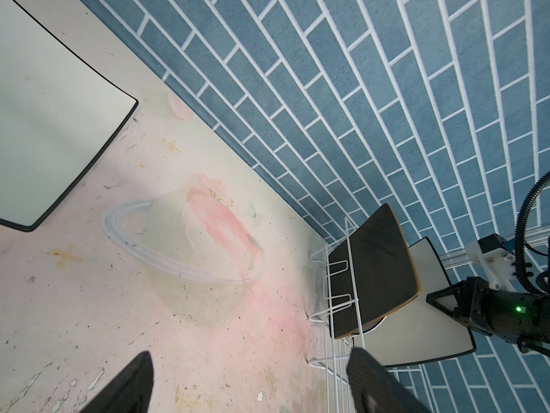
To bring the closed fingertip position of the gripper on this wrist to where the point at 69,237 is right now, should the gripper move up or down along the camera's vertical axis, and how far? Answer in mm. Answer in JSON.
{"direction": "up", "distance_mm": 31}

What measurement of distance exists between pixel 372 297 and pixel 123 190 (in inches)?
16.23

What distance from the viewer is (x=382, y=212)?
48.0 cm

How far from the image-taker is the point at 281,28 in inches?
15.42

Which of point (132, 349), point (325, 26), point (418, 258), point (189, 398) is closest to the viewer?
point (132, 349)

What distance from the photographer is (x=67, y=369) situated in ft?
0.533

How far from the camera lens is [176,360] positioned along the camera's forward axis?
23.4 cm

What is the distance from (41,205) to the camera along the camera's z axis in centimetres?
19.4

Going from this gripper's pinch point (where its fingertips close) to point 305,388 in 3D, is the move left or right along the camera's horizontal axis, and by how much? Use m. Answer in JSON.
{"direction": "right", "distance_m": 0.062}

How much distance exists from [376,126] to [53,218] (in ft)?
1.753

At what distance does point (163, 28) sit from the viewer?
15.22 inches

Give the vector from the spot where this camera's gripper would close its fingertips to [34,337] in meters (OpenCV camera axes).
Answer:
(-0.179, 0.037, 0.066)

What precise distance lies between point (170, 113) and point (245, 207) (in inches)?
8.03

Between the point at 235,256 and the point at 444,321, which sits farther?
the point at 444,321

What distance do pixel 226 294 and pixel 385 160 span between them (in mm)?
446

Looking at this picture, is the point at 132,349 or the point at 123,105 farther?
the point at 123,105

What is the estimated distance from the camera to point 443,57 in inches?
16.65

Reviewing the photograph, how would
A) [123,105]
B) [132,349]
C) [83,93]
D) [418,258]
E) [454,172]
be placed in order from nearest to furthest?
[132,349] → [83,93] → [123,105] → [418,258] → [454,172]

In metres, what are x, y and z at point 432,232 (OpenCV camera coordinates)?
(0.457, 0.076, 0.730)

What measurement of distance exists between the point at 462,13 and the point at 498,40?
75 mm

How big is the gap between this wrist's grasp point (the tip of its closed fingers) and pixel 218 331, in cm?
23.5

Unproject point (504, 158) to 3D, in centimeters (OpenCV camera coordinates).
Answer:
(47.6, -9.0, 55.3)

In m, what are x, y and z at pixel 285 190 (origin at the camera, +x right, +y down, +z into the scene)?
(0.022, -0.036, 0.623)

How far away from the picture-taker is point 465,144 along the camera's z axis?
531 mm

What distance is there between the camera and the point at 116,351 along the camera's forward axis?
194 millimetres

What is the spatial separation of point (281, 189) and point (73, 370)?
0.517 m

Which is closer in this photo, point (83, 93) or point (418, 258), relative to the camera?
point (83, 93)
